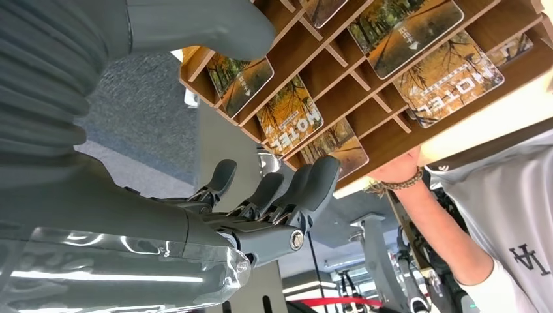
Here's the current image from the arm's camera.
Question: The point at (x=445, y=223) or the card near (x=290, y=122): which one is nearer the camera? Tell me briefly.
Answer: The card near (x=290, y=122) is the nearer one.

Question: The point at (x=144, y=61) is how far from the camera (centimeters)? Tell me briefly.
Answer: It's roughly 120.5 cm from the lens.

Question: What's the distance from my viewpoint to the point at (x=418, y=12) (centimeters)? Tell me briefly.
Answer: It's 16.6 cm away.

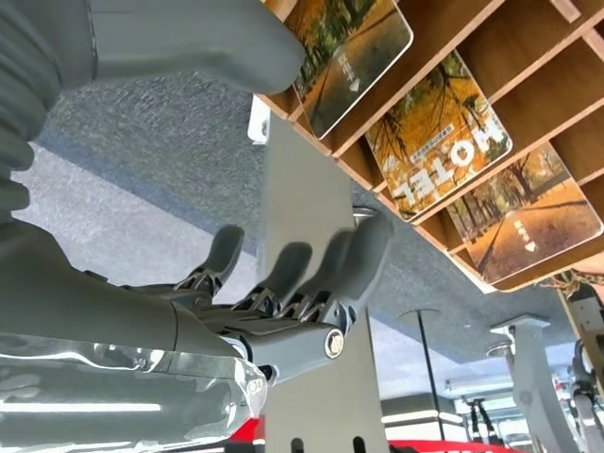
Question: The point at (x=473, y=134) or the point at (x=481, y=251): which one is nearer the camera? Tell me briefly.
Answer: The point at (x=473, y=134) is the nearer one.

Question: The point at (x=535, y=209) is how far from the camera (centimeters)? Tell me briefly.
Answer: It's roughly 17.3 cm from the lens.

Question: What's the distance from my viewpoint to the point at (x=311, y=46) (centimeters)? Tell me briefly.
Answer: It's 17.6 cm away.

